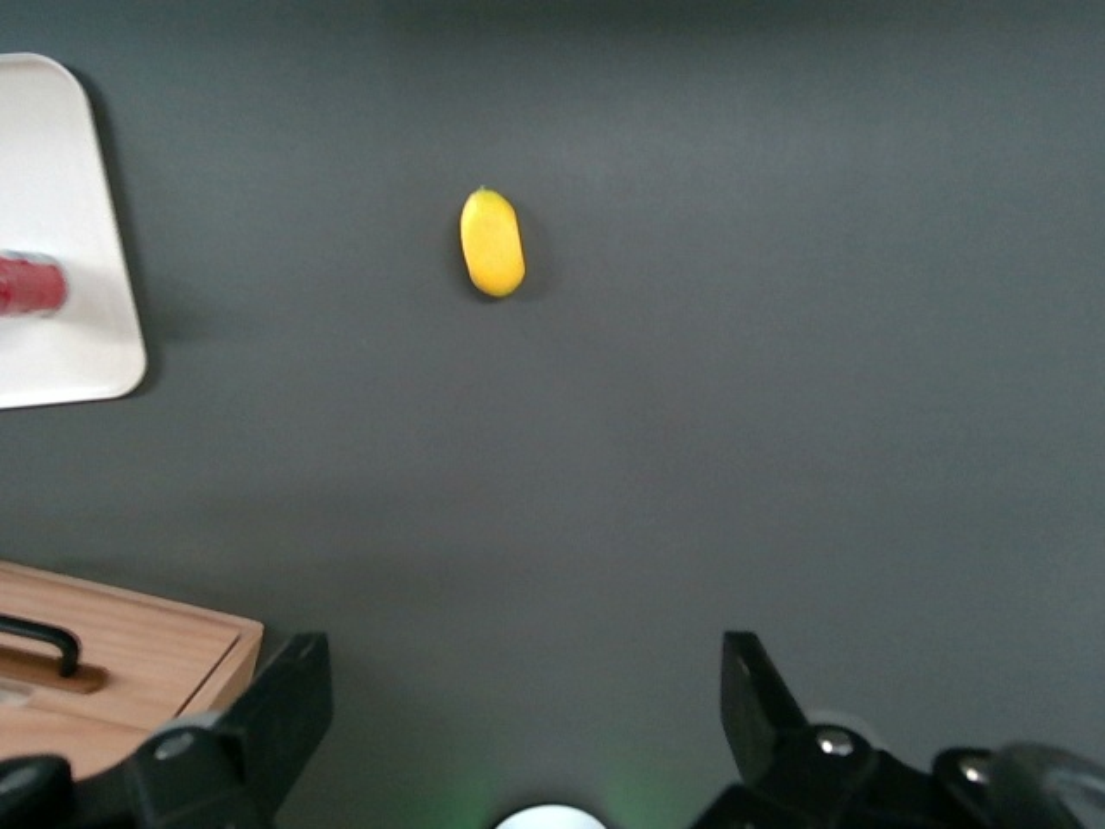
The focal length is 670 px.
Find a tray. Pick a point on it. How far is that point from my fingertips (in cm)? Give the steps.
Where the fingertips would meet: pixel (518, 644), depth ≈ 15.5 cm
Tray: pixel (69, 330), depth ≈ 54.0 cm
Ahead = object depth - fingertip depth = 54.0 - 15.5 = 38.5 cm
Right of the fingertips ≈ -39.2 cm
Down from the fingertips ≈ -12.3 cm
Distance = √(ahead² + right² + down²) = √(38.5² + (-39.2)² + (-12.3)²) = 56.3 cm
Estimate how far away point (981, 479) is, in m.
0.638
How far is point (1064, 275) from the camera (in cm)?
60.3
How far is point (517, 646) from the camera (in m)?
0.630
